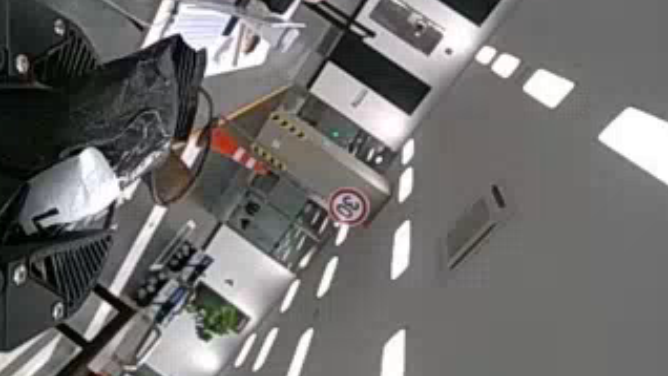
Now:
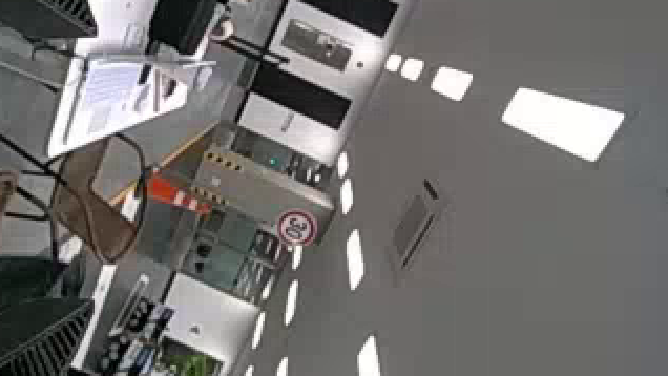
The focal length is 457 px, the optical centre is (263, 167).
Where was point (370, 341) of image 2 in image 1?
[400, 334]
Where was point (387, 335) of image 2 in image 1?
[419, 331]
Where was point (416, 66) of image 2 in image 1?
[511, 63]
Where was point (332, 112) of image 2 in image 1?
[408, 96]
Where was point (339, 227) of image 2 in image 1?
[391, 214]
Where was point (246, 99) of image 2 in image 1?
[323, 68]
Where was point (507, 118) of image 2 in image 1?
[604, 137]
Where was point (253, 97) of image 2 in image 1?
[329, 66]
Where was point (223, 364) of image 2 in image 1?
[250, 319]
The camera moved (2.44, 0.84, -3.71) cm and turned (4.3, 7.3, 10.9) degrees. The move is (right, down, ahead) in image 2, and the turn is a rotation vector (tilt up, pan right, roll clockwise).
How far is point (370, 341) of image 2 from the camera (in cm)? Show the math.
In image 1: (400, 334)
Lens distortion: small
Without the rotation = (400, 334) rotated by (-4.3, -7.3, -10.9) degrees = (374, 344)
Parallax in x = 374 - 370 = 4 px, too small to triangulate
Depth by eye ≈ 393.9 cm
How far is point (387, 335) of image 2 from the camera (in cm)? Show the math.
In image 1: (419, 331)
Lens distortion: small
Without the rotation = (419, 331) rotated by (-4.3, -7.3, -10.9) degrees = (391, 336)
Parallax in x = 391 - 387 = 4 px, too small to triangulate
Depth by eye ≈ 372.0 cm
